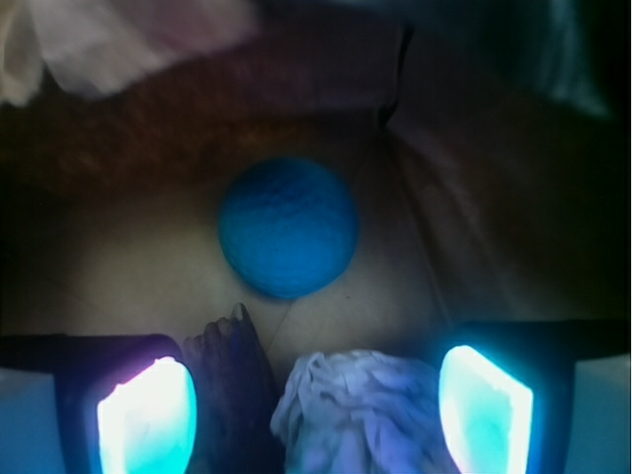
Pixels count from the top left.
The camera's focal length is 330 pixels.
Now determine: the spot at (x=427, y=396) or the spot at (x=192, y=114), which is farther from the camera? Use a full sentence.

As for the spot at (x=427, y=396) and the spot at (x=192, y=114), the farther away is the spot at (x=192, y=114).

closest to cam between the point at (x=360, y=409) and the blue ball at (x=288, y=227)? Use a full sentence.

In the comparison between the point at (x=360, y=409) and the blue ball at (x=288, y=227), the closer to the camera is the point at (x=360, y=409).

What's the range from the camera to the spot at (x=261, y=367)? A rough figure will do. Use a full sentence.

From where the picture was taken, the spot at (x=261, y=367) is about 0.10 metres away.

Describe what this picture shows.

In a dim scene, a textured blue ball rests on a brownish surface, with crumpled pale material and a dark ridged item below it, draped cloth-like material above, and two brightly glowing gripper tips at the bottom.

So how far away from us is the spot at (x=509, y=307) in this picture? A rough figure will do. Use a full sentence.

In camera coordinates, the spot at (x=509, y=307) has a depth of 0.11 metres.

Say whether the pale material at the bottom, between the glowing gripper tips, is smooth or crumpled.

Crumpled

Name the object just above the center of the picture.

A blue ball

